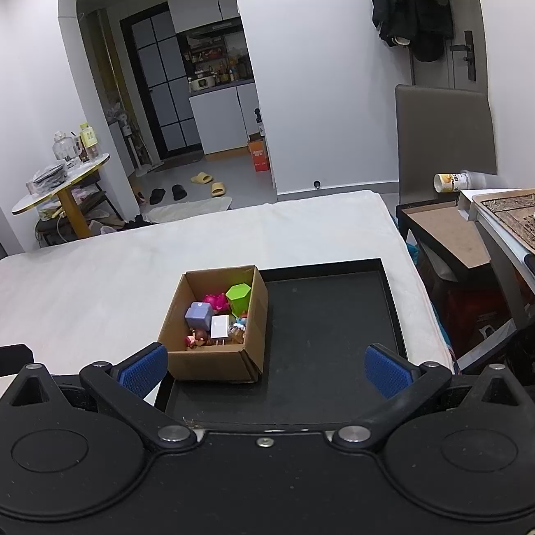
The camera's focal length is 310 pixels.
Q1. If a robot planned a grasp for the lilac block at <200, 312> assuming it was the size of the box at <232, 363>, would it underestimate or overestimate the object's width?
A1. Overestimate.

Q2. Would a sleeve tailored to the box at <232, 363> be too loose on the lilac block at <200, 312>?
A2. Yes.

